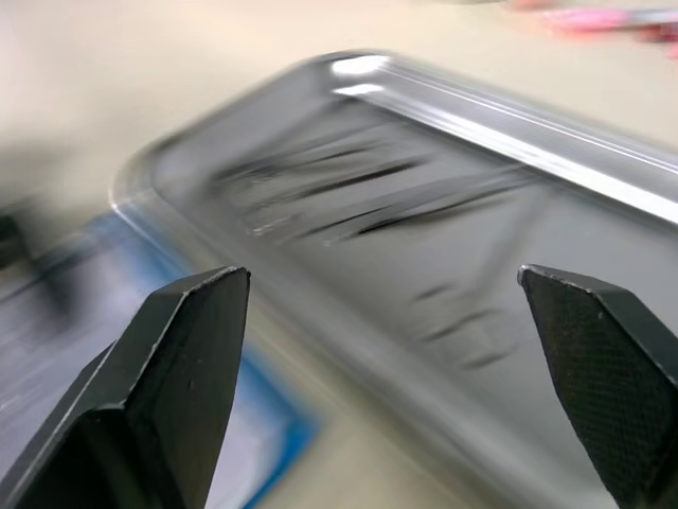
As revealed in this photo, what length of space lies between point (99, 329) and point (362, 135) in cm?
20.3

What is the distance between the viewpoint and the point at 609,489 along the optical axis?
0.069 meters

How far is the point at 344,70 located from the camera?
330 mm

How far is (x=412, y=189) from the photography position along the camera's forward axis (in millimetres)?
257

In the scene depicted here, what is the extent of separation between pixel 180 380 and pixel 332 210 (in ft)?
0.626

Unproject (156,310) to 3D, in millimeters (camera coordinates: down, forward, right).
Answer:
(10, 68, -30)

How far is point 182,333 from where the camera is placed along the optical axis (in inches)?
2.56

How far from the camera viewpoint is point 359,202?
9.91 inches

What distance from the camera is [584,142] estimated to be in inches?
9.88

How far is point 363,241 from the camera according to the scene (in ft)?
0.755

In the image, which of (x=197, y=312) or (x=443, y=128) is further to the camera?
(x=443, y=128)

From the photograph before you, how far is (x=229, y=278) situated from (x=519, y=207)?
8.03 inches

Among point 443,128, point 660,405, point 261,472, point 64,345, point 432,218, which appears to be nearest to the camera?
point 660,405

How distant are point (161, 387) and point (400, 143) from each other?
0.843 ft

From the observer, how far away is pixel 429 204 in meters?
0.247

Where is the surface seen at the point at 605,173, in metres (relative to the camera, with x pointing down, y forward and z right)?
(-0.045, 0.241, 0.156)

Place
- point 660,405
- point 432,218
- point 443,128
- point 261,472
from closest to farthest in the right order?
point 660,405, point 261,472, point 432,218, point 443,128

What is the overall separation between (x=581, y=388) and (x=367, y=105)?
26.7 cm

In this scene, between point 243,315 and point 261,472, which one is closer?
point 243,315

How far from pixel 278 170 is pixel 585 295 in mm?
216

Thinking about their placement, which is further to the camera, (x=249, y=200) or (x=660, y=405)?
(x=249, y=200)

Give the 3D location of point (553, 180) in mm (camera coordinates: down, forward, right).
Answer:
(-44, 258, 134)

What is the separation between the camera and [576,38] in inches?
15.65
